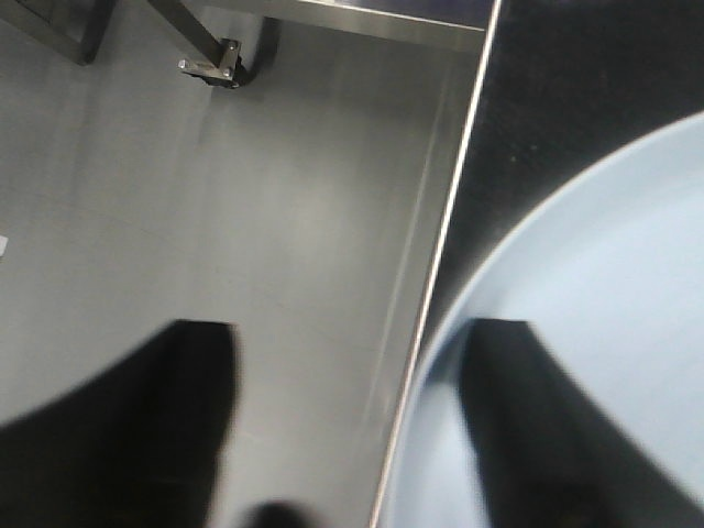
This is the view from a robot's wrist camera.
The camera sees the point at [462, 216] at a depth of 14.2 centimetres.
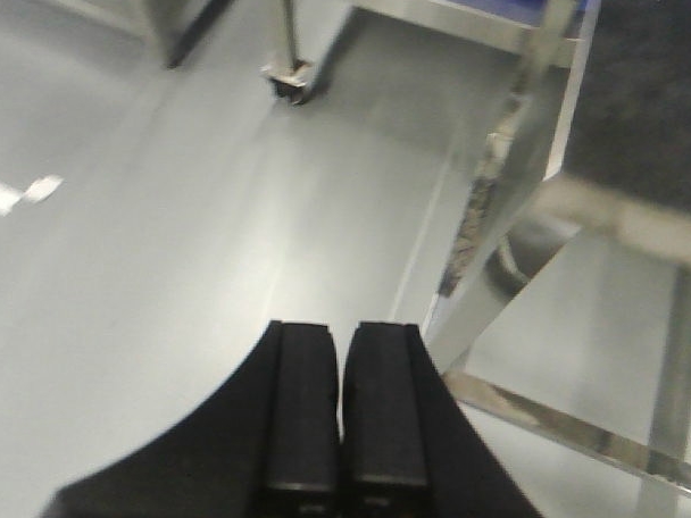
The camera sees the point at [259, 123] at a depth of 120.4 centimetres.
